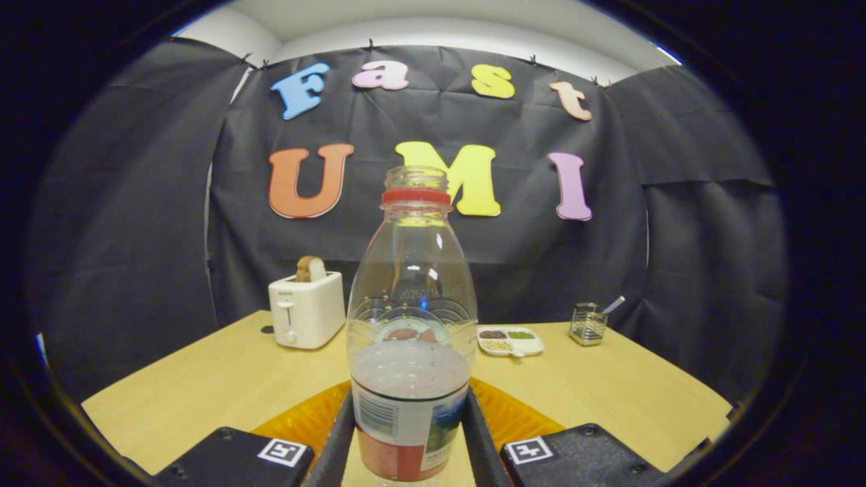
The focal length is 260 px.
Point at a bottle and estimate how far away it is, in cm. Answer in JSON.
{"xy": [411, 333], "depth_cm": 9.8}
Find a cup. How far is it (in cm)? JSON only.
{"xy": [588, 325], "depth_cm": 52.9}
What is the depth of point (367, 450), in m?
0.112
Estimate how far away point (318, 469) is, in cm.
6.3
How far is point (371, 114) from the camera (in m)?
0.777
